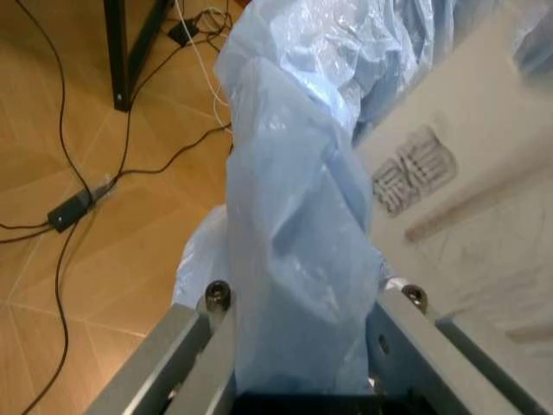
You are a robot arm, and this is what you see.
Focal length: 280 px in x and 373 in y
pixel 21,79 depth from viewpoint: 105.7 cm
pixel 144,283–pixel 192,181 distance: 35.9 cm
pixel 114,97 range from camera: 110.4 cm
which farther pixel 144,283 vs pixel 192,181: Pixel 192,181
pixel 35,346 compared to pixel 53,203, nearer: Pixel 35,346
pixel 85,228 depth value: 91.3 cm
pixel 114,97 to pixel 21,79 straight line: 33.3 cm
